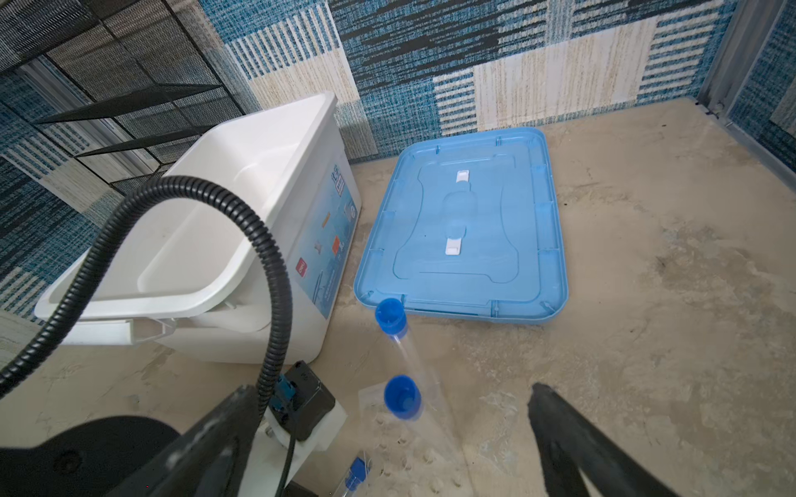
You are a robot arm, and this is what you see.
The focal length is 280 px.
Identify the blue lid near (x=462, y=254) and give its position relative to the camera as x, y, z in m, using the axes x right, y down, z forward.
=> (0.089, 0.012, 0.360)
